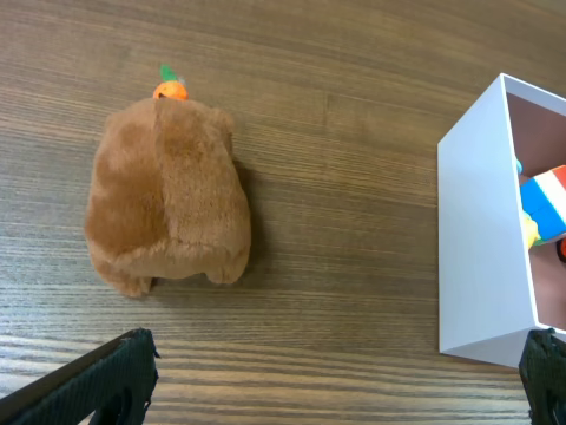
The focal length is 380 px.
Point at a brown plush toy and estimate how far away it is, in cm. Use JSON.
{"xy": [168, 217], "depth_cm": 17.2}
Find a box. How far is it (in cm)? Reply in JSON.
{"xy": [513, 293], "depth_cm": 20.8}
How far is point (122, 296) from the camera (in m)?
0.217
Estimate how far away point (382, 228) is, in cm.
29.6
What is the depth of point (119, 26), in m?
0.303
